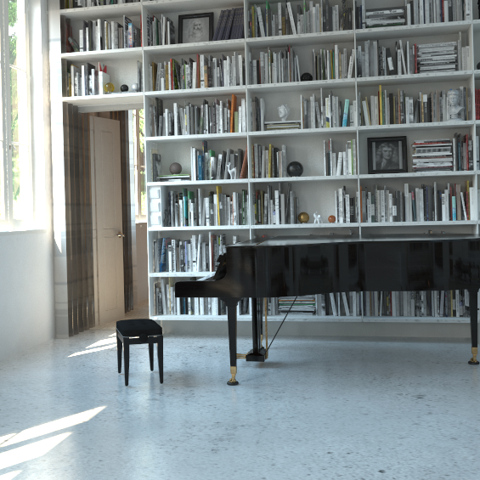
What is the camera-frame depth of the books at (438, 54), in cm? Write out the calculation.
Edges: (419, 54), (454, 54)
True size across the view: about 27.1 cm
Size in the image = 454 - 419 = 35 px
Focal length: about 750 px
Depth = focal length * true size / size in the image = 750 * 27.1 / 35 = 580.7 cm
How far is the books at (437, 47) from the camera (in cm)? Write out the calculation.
Edges: (418, 48), (456, 45)
True size across the view: about 29.2 cm
Size in the image = sqrt((456 - 418)^2 + (48 - 45)^2) = 38 px
Depth = focal length * true size / size in the image = 750 * 29.2 / 38 = 576.3 cm
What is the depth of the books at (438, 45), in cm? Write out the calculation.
Edges: (419, 46), (457, 44)
True size across the view: about 28.7 cm
Size in the image = sqrt((457 - 419)^2 + (46 - 44)^2) = 38 px
Depth = focal length * true size / size in the image = 750 * 28.7 / 38 = 566.4 cm
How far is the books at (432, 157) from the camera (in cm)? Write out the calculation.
Edges: (412, 158), (452, 157)
True size across the view: about 30.7 cm
Size in the image = sqrt((452 - 412)^2 + (158 - 157)^2) = 40 px
Depth = focal length * true size / size in the image = 750 * 30.7 / 40 = 575.6 cm
